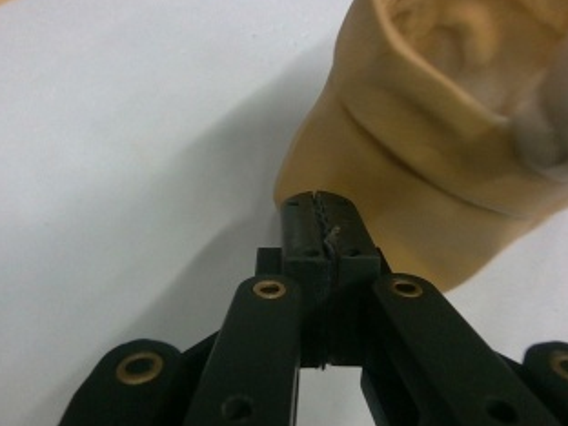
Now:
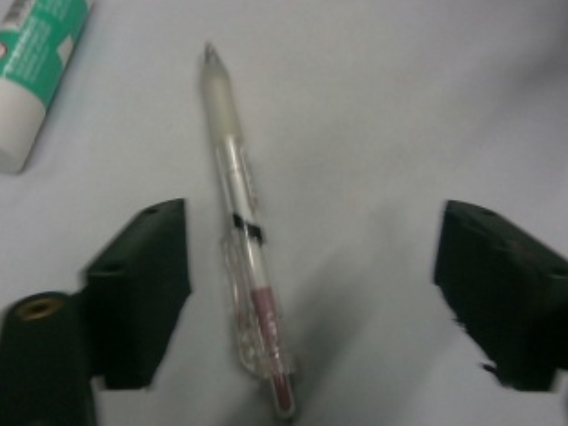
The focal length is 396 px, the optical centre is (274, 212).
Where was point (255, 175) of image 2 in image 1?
out of view
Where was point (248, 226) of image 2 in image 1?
out of view
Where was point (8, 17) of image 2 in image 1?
out of view
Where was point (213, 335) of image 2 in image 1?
out of view
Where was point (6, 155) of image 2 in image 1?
out of view
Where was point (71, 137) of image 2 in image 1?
out of view
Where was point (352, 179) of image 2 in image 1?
out of view
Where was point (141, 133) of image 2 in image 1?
out of view
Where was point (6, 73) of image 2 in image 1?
out of view
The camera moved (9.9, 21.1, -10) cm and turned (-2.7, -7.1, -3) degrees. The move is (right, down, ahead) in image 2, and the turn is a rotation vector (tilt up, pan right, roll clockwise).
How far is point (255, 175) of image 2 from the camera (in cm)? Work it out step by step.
Same point in image 1: out of view, so can't triangulate
Depth ≈ 15.2 cm
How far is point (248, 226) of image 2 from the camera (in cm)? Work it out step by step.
Same point in image 1: out of view, so can't triangulate
Depth ≈ 14.0 cm
